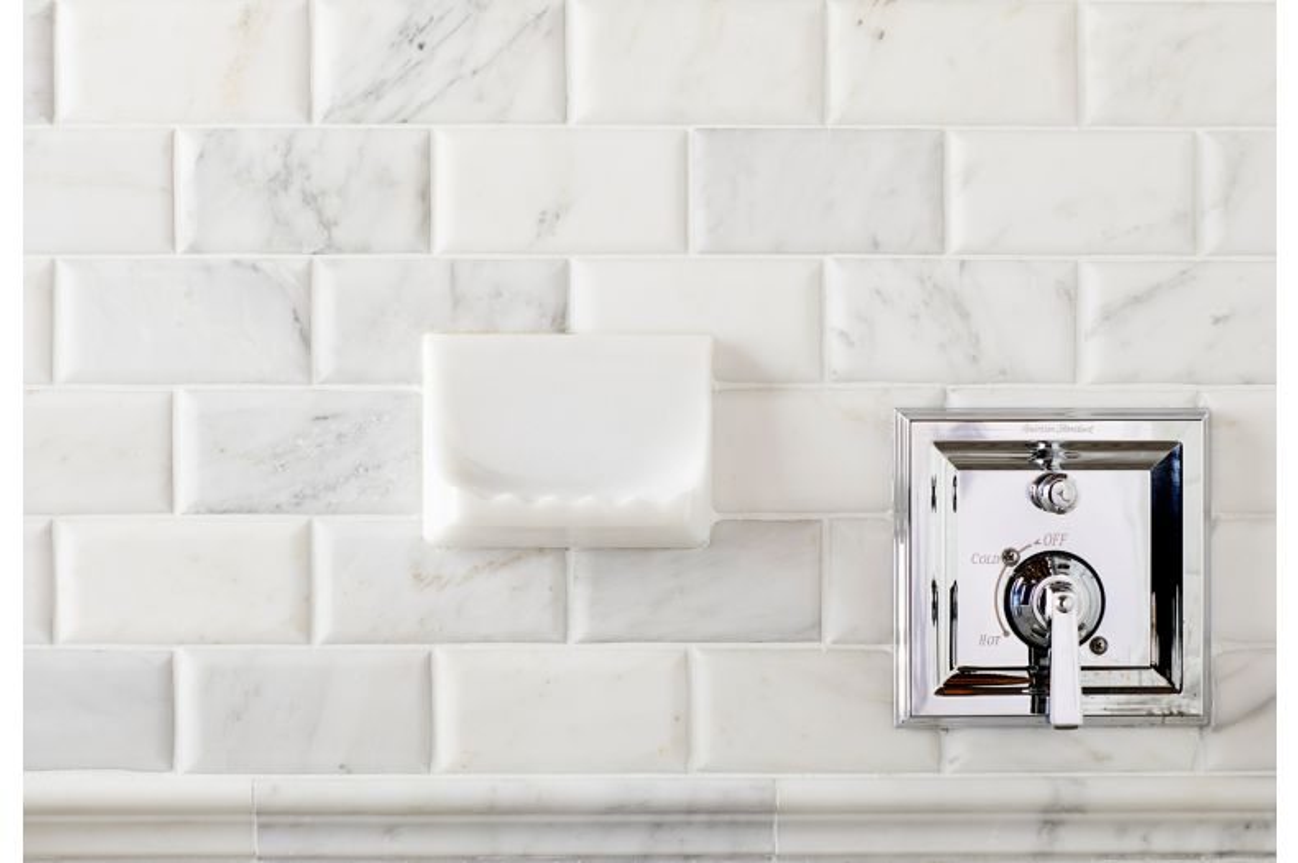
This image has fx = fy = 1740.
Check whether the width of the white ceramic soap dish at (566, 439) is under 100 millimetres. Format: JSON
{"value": false}

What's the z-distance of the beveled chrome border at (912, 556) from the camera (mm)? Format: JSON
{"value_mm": 1023}

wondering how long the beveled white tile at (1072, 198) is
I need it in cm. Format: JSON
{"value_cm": 14.2}

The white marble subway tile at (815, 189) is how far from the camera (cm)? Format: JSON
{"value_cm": 102.7}

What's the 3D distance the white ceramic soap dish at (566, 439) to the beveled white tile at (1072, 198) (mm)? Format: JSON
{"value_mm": 332}

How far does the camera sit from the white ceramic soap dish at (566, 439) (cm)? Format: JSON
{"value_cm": 99.7}

